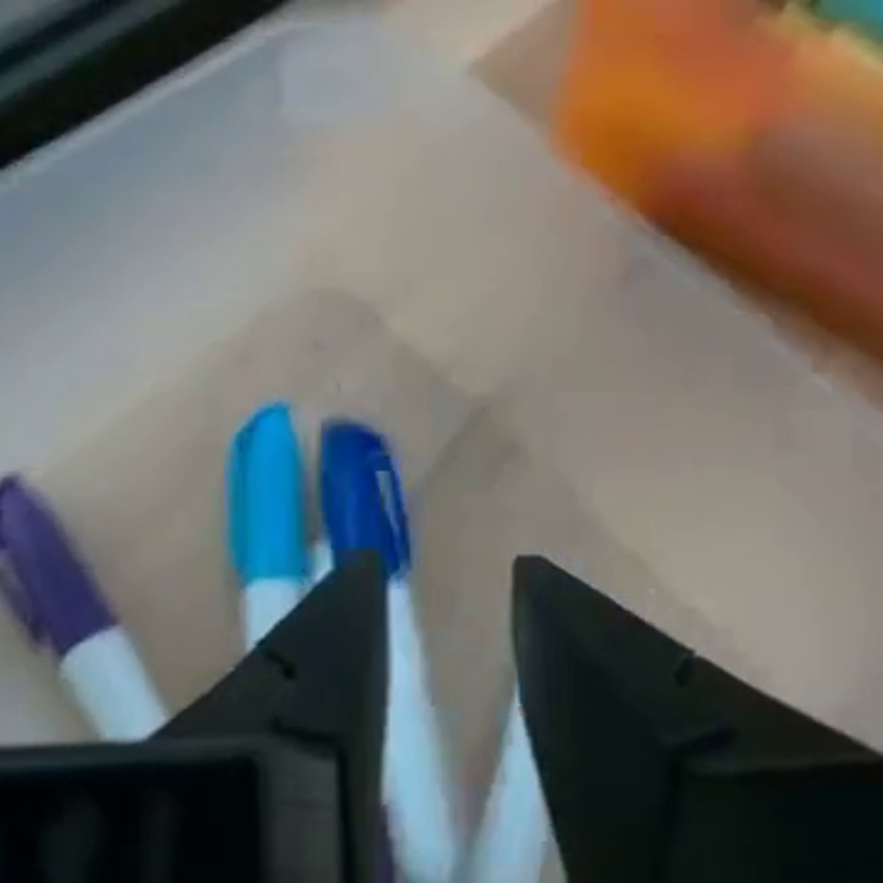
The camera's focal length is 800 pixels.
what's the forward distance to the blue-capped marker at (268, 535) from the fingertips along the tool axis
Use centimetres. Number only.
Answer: 4.0
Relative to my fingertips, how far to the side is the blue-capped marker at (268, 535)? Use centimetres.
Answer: 3.3 to the left
